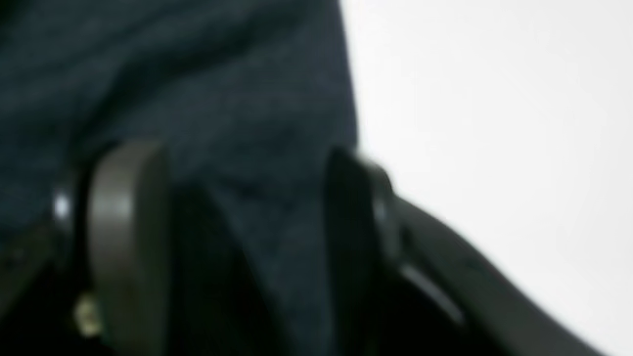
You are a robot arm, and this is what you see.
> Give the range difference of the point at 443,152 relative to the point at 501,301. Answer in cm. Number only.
5.3
